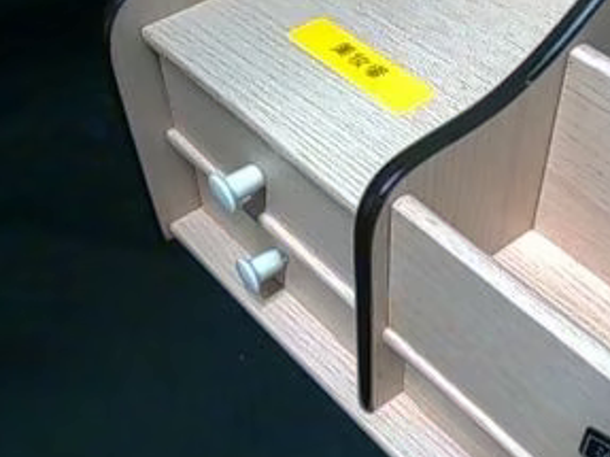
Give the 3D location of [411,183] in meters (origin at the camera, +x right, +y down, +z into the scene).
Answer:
(0.024, -0.010, 0.193)

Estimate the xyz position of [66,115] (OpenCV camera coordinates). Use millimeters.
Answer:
(-101, -47, 372)

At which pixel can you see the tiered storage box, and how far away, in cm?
[317, 58], 24.4 cm

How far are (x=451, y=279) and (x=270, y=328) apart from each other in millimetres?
105

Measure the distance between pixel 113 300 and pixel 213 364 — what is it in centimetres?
4.7

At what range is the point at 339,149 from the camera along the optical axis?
0.216 m

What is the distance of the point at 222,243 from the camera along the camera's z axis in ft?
0.986

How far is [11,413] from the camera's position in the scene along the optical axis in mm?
264

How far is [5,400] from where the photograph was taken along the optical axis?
0.879 ft

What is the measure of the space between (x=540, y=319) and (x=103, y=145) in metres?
0.237

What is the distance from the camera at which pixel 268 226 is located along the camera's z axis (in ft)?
0.832

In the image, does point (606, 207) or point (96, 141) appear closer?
point (606, 207)

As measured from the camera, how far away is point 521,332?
0.561 feet

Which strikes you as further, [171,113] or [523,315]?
[171,113]

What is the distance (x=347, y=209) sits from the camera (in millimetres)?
205

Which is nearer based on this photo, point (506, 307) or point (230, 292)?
point (506, 307)

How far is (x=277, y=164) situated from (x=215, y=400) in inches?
3.17

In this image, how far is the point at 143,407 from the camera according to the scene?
26.2 cm
